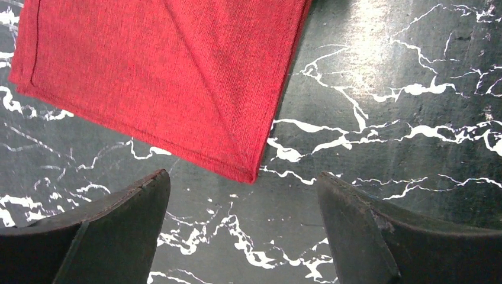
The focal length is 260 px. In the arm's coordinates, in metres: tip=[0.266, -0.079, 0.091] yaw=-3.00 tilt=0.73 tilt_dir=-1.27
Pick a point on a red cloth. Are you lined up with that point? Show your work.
Red cloth: pixel (164, 68)
Going straight down, the gripper lands at: (254, 153)
Offset right in the picture ≈ -0.082 m
Offset up in the picture ≈ 0.072 m
Picture right, in the arm's axes = (cos(yaw), sin(yaw)) = (cos(-3.00), sin(-3.00)) = (-0.990, -0.141)
Picture up, in the arm's axes = (-sin(yaw), cos(yaw)) = (0.141, -0.990)
Move = offset right * picture right + offset up * picture up = -0.082 * (-0.990, -0.141) + 0.072 * (0.141, -0.990) = (0.091, -0.060) m
Goal = tip + move = (0.266, -0.079) + (0.091, -0.060) = (0.357, -0.139) m
Distance to move = sqrt(0.091^2 + (-0.060)^2) = 0.109 m
Lined up (within 0.02 m)? 0.109 >= 0.02, so no
